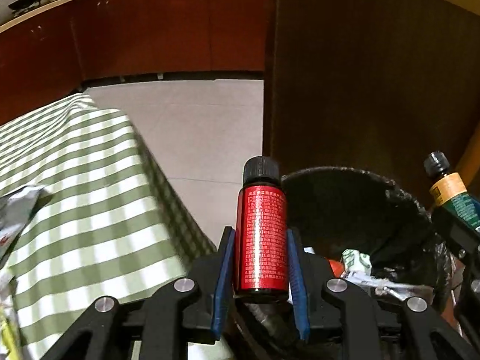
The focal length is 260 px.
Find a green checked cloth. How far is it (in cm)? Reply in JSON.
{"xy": [90, 168], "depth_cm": 20.6}
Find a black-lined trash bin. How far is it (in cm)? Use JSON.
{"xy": [403, 203], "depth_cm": 27.8}
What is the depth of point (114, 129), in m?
0.253
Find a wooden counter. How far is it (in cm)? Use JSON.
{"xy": [369, 87], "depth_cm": 49.4}
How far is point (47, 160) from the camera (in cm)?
21.3
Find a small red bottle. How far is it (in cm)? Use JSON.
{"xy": [260, 236], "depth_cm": 10.7}
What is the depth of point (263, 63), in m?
1.588
